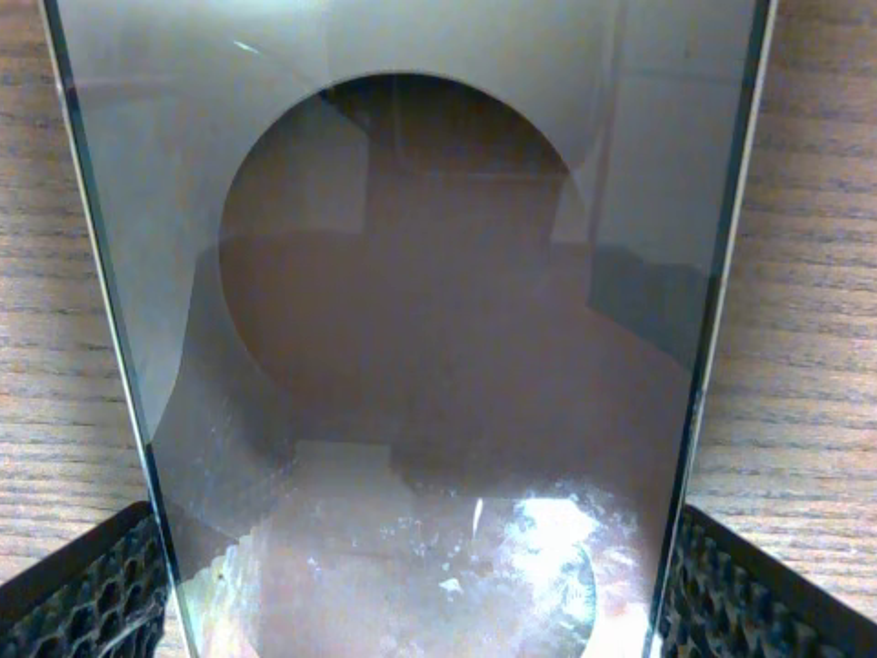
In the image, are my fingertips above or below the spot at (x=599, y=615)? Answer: Above.
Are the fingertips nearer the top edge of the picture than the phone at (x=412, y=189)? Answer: No.
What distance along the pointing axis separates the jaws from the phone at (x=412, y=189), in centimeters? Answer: 0.7 cm.
